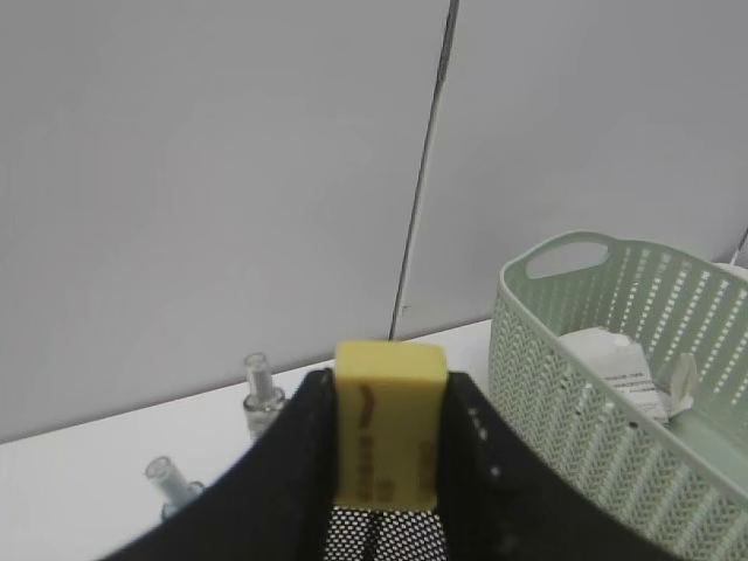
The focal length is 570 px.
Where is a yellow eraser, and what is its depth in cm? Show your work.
Location: (390, 382)
Endpoints: (390, 341), (390, 508)
Apparent size = 508 − 341 = 167 px
Real size ≈ 3.3 cm
Distance = focal length × real size ÷ apparent size = 570 × 3.3 ÷ 167 = 11.3 cm
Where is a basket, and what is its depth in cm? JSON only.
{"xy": [673, 479], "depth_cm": 20.7}
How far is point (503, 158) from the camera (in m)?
0.344
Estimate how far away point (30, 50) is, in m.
0.203
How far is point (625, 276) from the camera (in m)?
0.356
